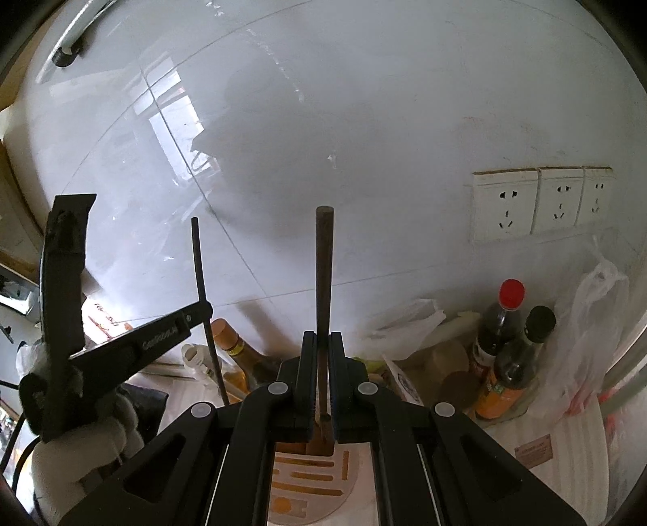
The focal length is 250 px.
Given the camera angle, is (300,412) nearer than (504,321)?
Yes

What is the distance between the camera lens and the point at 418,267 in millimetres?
280

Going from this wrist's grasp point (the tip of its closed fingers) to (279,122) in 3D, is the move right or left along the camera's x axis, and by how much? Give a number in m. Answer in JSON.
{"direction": "left", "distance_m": 0.040}

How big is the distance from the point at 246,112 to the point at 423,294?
11.35 inches

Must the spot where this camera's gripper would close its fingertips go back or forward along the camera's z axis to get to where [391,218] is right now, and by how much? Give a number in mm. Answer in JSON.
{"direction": "forward", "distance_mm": 111}

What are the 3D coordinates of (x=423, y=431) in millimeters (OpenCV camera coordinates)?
(31, 49, 63)

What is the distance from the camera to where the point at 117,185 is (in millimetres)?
215

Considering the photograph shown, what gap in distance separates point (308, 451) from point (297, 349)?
0.741ft

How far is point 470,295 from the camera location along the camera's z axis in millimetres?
306

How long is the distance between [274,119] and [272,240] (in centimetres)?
12.9

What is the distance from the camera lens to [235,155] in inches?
7.95

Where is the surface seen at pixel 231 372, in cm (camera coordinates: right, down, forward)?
(-18.2, 19.0, 44.2)

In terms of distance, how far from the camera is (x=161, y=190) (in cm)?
22.5

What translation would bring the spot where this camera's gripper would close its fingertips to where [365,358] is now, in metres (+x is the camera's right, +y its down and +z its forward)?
(0.054, 0.078, 0.199)

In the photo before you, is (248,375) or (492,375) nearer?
(492,375)

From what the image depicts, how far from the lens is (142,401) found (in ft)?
1.695

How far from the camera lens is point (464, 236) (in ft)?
0.808

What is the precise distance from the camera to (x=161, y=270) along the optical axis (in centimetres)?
30.9

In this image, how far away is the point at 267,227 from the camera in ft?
0.838

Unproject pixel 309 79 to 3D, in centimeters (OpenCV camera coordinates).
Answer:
(-1.3, -15.4, 15.6)

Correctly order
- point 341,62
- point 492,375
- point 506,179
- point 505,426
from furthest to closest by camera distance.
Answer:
point 505,426
point 492,375
point 506,179
point 341,62

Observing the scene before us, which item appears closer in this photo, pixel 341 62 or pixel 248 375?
pixel 341 62

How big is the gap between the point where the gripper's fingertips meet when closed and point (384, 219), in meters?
0.156

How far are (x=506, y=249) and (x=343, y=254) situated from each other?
20.3 centimetres

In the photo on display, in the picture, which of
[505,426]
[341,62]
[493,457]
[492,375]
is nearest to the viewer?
[493,457]

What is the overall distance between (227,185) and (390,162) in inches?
6.11

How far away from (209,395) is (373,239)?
0.512 meters
